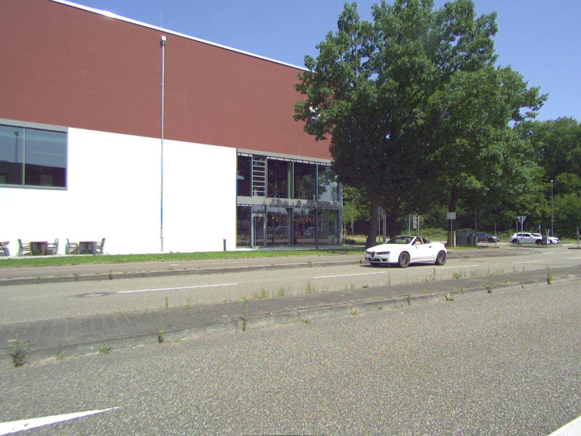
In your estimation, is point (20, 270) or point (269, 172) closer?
point (20, 270)

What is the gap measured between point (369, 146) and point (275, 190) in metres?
14.2

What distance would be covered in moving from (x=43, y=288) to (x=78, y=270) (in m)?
2.74

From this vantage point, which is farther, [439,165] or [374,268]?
[439,165]

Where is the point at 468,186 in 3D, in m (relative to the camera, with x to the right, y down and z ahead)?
(17.01, -2.88, 34.46)

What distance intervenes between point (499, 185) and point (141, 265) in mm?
33554

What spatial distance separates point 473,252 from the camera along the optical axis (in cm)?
2277

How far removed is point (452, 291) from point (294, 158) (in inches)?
908

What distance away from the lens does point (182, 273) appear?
1233cm

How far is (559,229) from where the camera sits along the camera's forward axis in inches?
2580

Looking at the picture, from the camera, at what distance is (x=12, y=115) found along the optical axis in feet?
64.4

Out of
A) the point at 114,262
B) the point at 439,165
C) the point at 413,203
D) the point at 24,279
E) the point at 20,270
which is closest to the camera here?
the point at 24,279

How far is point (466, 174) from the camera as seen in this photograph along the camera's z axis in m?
31.0

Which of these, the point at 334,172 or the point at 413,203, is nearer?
the point at 334,172

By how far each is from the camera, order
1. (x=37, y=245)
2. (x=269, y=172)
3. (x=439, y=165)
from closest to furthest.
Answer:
(x=37, y=245) → (x=439, y=165) → (x=269, y=172)

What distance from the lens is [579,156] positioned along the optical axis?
7415 cm

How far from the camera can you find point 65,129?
20.9m

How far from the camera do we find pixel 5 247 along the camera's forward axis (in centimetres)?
1931

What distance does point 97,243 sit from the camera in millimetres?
21375

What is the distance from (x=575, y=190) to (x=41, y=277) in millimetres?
90080

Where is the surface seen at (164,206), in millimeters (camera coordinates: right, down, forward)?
(-8446, -726, 23809)

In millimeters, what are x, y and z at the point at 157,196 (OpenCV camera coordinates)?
(-8838, -1354, 23587)

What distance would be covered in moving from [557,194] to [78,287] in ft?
288
